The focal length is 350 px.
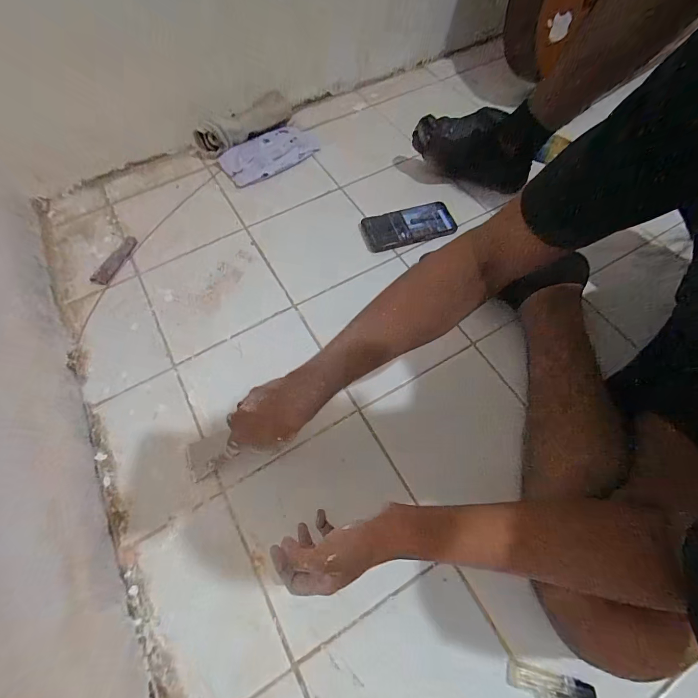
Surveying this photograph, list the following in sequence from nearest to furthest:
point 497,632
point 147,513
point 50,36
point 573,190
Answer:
point 573,190
point 497,632
point 147,513
point 50,36

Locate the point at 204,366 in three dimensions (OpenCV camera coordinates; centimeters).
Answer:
(-21.4, 2.5, 52.2)

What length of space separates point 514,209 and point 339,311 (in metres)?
0.289

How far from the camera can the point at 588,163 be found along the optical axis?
0.944 ft

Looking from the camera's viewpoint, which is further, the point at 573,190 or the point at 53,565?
the point at 53,565

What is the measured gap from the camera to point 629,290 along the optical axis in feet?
1.765

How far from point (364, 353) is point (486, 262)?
0.507 ft

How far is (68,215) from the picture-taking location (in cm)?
68.3

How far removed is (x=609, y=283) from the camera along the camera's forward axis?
54.8 cm

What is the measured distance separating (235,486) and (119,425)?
7.40 inches

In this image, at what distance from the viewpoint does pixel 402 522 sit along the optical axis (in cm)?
32.6

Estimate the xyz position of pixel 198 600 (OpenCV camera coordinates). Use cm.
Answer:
(-16.9, 28.3, 39.4)

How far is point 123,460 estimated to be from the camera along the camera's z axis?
1.529 ft

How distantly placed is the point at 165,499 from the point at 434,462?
0.345 m

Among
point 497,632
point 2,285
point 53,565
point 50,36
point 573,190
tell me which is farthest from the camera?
point 50,36

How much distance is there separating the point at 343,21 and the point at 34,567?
94.3 cm

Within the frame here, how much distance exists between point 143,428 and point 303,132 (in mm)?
666

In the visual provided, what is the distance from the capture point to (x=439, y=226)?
62.8 cm

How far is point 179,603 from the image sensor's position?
15.49 inches

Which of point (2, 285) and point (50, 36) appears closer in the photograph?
point (2, 285)

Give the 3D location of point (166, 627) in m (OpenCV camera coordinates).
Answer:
(-0.201, 0.306, 0.385)

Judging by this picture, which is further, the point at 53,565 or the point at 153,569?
the point at 153,569

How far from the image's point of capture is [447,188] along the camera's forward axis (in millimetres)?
687
